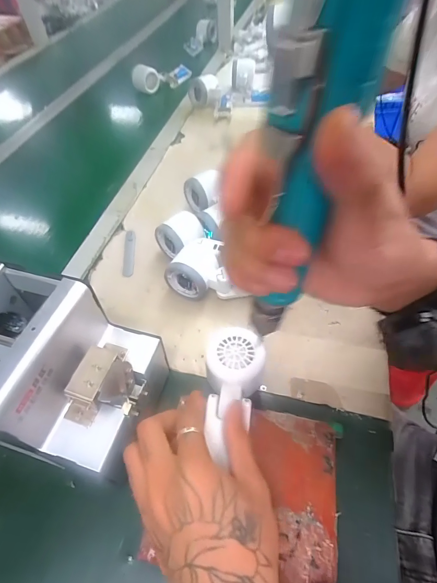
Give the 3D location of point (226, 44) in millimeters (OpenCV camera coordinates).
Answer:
(22, -777, 1051)

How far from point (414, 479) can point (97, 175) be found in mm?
1427

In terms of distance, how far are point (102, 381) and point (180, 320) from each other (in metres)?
0.162

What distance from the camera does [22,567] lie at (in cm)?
25.7

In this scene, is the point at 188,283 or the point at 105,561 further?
the point at 188,283

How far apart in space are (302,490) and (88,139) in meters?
1.373

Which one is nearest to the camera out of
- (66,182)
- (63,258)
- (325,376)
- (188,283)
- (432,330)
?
(432,330)

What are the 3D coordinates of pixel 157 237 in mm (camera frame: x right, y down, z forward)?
(-91, -77, 470)

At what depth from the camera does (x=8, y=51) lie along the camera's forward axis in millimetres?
1102

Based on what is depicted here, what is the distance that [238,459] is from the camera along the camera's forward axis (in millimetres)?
230

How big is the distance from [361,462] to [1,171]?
1.527 metres

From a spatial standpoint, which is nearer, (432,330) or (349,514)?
(432,330)

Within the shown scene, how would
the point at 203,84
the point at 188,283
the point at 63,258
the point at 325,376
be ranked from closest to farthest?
1. the point at 325,376
2. the point at 188,283
3. the point at 203,84
4. the point at 63,258

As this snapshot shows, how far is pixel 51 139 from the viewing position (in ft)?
4.023

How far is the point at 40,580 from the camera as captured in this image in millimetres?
252

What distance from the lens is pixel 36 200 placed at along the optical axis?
4.462ft

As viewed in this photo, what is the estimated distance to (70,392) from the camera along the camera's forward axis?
0.248 m

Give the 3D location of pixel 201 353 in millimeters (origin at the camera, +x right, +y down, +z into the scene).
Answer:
(-21, 75, 379)

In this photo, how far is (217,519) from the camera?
190 mm

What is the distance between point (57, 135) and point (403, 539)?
4.832 ft

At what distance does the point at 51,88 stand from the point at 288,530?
176.6cm

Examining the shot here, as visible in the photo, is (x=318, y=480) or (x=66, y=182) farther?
(x=66, y=182)

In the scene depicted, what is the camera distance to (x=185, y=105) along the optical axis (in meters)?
0.788
